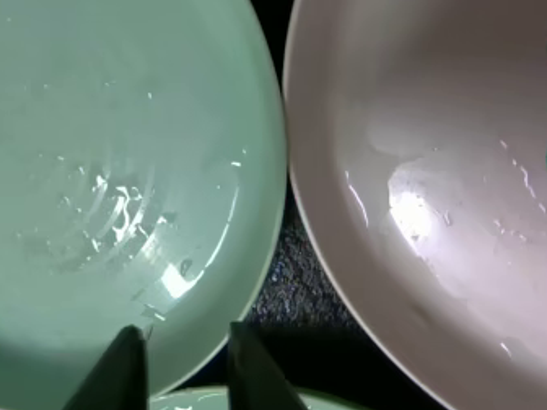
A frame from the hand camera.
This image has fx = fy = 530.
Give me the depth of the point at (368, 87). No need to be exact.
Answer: The depth is 14 cm.
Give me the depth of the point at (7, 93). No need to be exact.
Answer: The depth is 15 cm.
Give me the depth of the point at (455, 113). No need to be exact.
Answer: The depth is 14 cm.
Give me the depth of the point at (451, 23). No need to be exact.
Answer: The depth is 13 cm.
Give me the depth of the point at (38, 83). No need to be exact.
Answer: The depth is 15 cm.
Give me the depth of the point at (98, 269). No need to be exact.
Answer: The depth is 17 cm.
